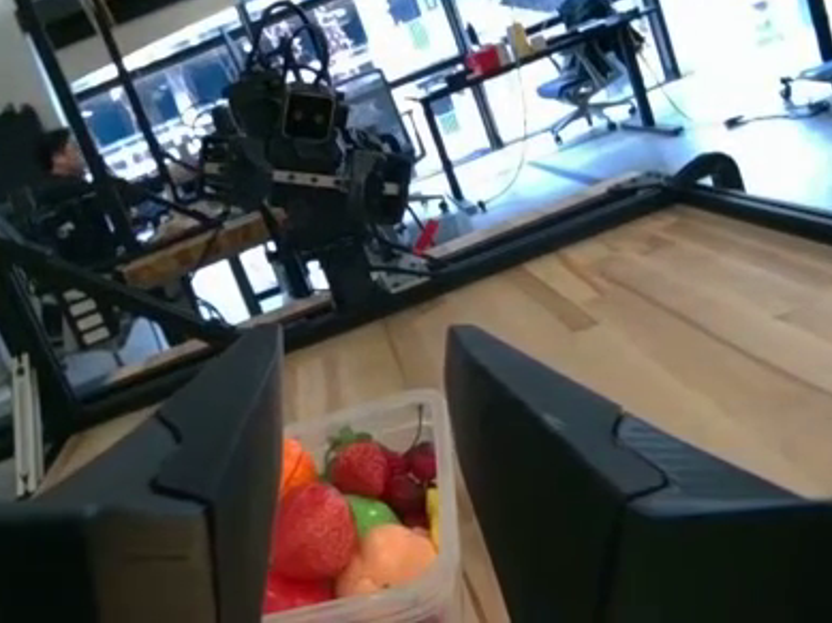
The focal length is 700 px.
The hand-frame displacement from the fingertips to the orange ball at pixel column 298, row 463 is 2.2 centimeters to the left, 20.5 centimeters down and 23.0 centimeters forward.
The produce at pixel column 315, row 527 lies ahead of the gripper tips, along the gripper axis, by 16.0 centimeters.
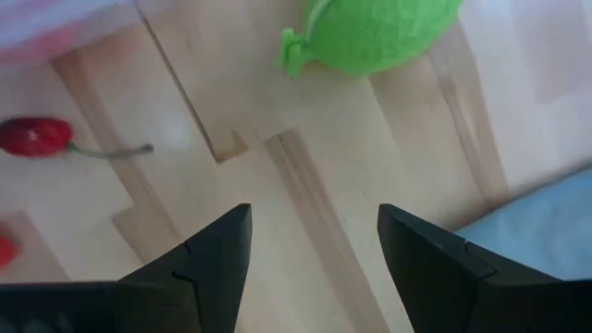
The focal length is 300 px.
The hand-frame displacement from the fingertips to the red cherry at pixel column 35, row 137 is 11.5 centimeters to the left, 2.4 centimeters up and 2.0 centimeters forward.
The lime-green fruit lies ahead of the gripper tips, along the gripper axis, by 2.8 centimeters.
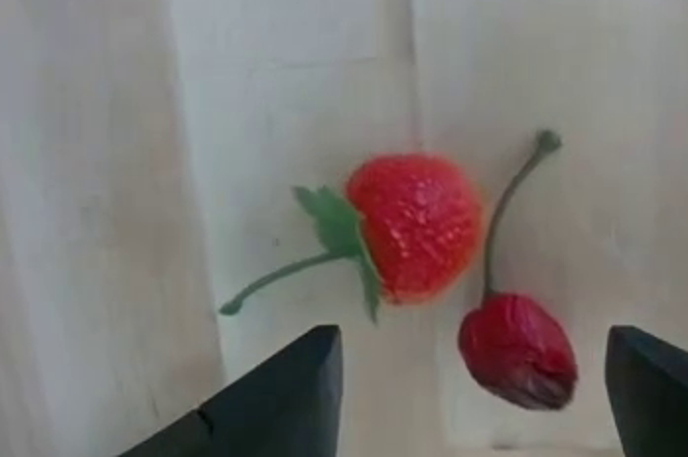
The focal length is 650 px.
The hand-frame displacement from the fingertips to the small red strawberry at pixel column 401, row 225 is 1.6 centimeters to the left, 2.0 centimeters up and 0.8 centimeters forward.
